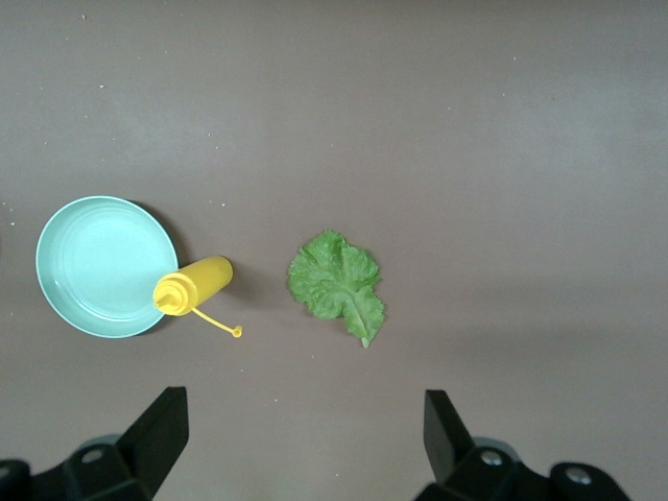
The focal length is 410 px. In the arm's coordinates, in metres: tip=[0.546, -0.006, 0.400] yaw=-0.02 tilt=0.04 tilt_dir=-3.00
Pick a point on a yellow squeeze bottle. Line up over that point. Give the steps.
Yellow squeeze bottle: at (186, 287)
Spot straight below the gripper: (337, 261)
Offset right in the image ≈ -0.152 m
Offset up in the image ≈ -0.006 m
Image right, in the arm's axes = (cos(yaw), sin(yaw)) = (cos(-0.02), sin(-0.02)) = (1.000, -0.020)
Image up, in the arm's axes = (-sin(yaw), cos(yaw)) = (0.020, 1.000)
Move = offset right × image right + offset up × image up = -0.152 × (1.000, -0.020) + (-0.006) × (0.020, 1.000) = (-0.152, -0.003) m
New position = tip + move = (0.546, -0.006) + (-0.152, -0.003) = (0.394, -0.009) m
Distance to move = √((-0.152)² + (-0.003)²) = 0.152 m
Already lined up (within 0.02 m)? 0.152 ≥ 0.02, so no
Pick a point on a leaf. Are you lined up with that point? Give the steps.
Leaf: at (332, 276)
Spot straight below the gripper: (337, 261)
Offset right in the image ≈ -0.007 m
Offset up in the image ≈ -0.020 m
Image right, in the arm's axes = (cos(yaw), sin(yaw)) = (cos(-0.02), sin(-0.02)) = (1.000, -0.020)
Image up, in the arm's axes = (-sin(yaw), cos(yaw)) = (0.020, 1.000)
Move = offset right × image right + offset up × image up = -0.007 × (1.000, -0.020) + (-0.020) × (0.020, 1.000) = (-0.007, -0.020) m
New position = tip + move = (0.546, -0.006) + (-0.007, -0.020) = (0.539, -0.026) m
Distance to move = √((-0.007)² + (-0.020)²) = 0.021 m
Lined up (within 0.02 m)? 0.021 ≥ 0.02, so no
